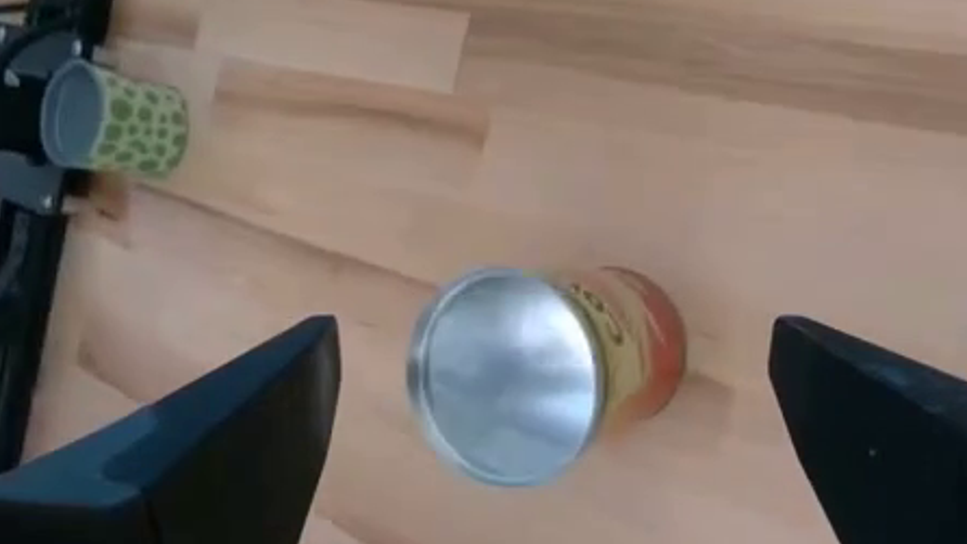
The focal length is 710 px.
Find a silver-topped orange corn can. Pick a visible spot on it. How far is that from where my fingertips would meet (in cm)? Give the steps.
Where the fingertips would meet: pixel (565, 341), depth: about 10.9 cm
Silver-topped orange corn can: pixel (536, 367), depth: about 21.4 cm
Ahead = object depth - fingertip depth = 21.4 - 10.9 = 10.5 cm
Right of the fingertips: about 0.2 cm
Down from the fingertips: about 2.6 cm
Straight-line distance = sqrt(ahead^2 + right^2 + down^2) = sqrt(10.5^2 + 0.2^2 + 2.6^2) = 10.8 cm
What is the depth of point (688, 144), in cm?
29.0
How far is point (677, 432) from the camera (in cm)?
28.3
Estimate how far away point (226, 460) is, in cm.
7.0
